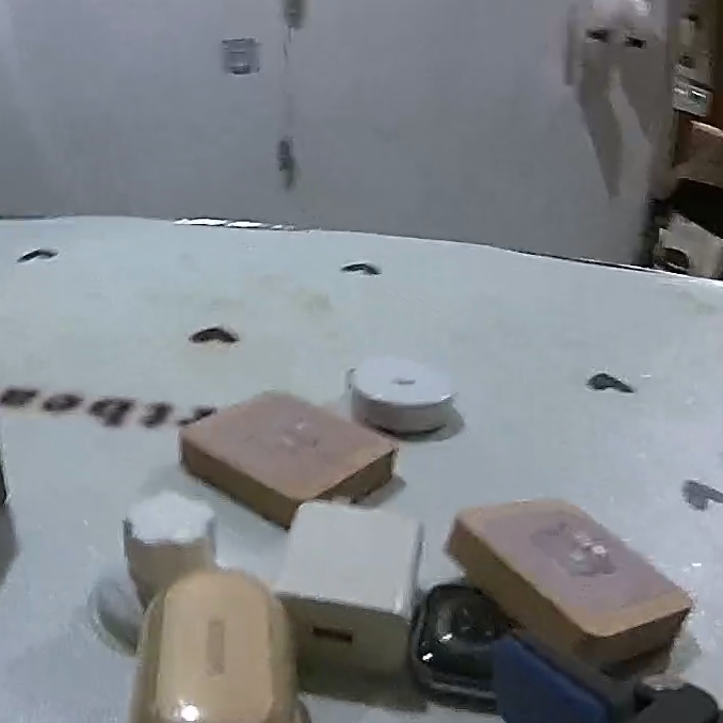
Query: Counting the dark watch seen at 453,636 and the small white cap seen at 171,545, how many lie further left in the image than the small white cap seen at 171,545: none or one?
1) one
2) none
Result: 2
Query: If this photo were flipped top to bottom, would the small white cap seen at 171,545 appear to the right or left of the white round puck seen at 405,396?
1) right
2) left
Result: 2
Query: To set a cup down as far from the beige earbud case seen at 213,705 as possible, which side of the image should it go on, left or right?
1) left
2) right
Result: 2
Query: A helper must lay a rope straight from the camera to one object. Which requires the shortest rope, the dark watch seen at 453,636 or the white round puck seen at 405,396?
1) the white round puck
2) the dark watch
Result: 2
